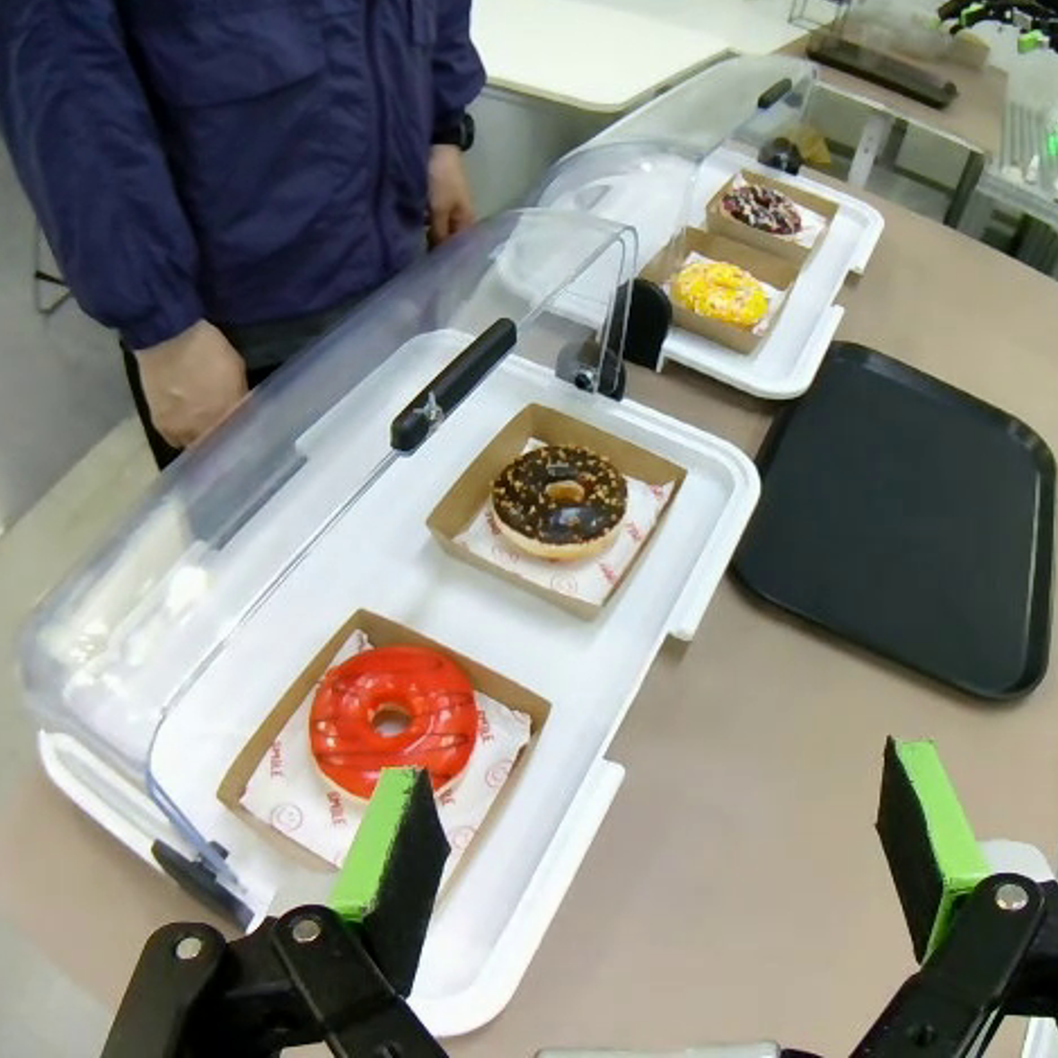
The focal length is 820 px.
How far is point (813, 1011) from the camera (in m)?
0.380
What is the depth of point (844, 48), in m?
1.565
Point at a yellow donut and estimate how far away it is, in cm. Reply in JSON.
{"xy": [716, 289], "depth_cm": 73.8}
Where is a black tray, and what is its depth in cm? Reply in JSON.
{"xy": [901, 529], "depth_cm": 62.4}
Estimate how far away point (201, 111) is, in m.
0.494
